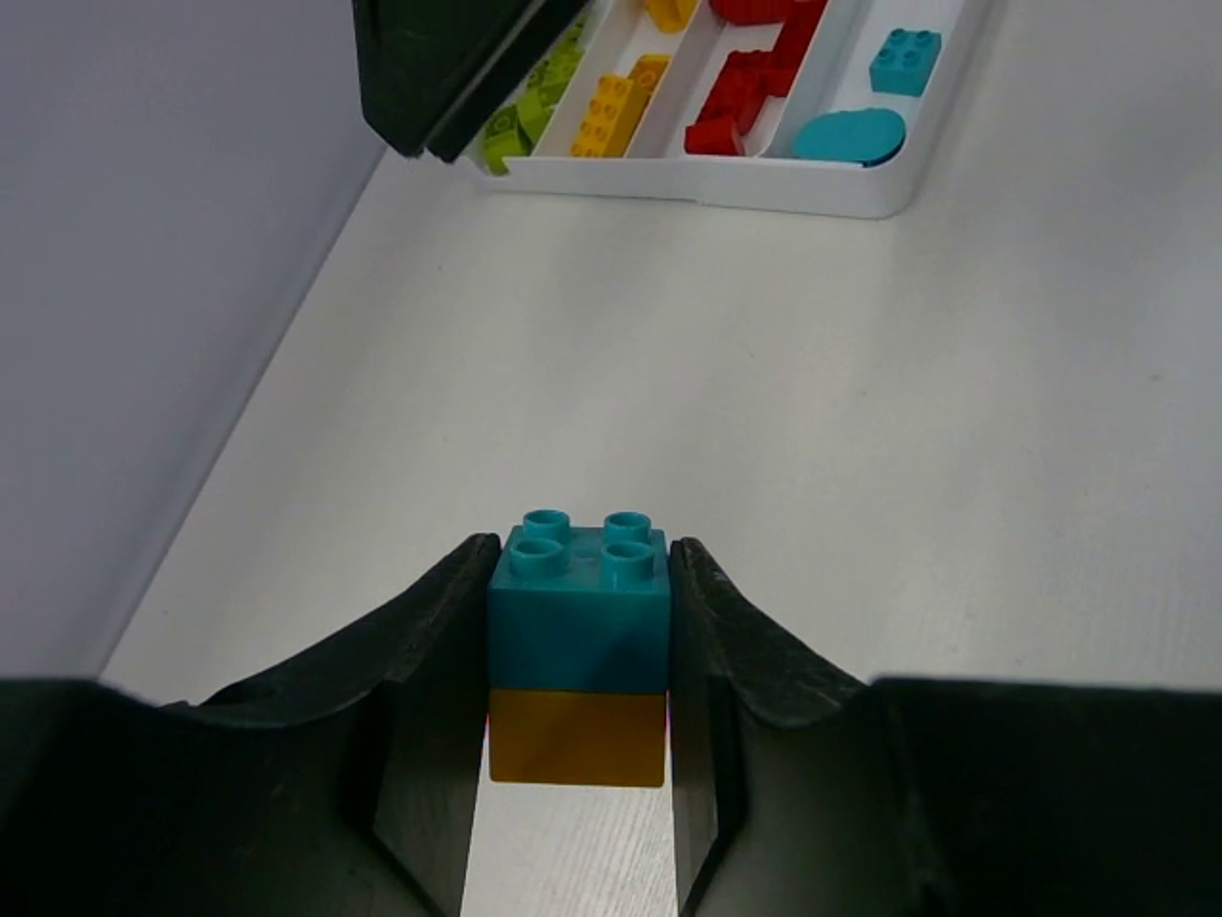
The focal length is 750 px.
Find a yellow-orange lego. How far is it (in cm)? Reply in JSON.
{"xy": [617, 104], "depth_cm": 51.0}
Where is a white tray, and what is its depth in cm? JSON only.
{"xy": [766, 180], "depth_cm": 44.3}
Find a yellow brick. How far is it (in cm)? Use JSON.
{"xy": [548, 736], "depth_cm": 12.8}
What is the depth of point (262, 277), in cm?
63.0
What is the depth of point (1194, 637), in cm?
29.7
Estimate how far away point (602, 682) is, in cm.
12.5
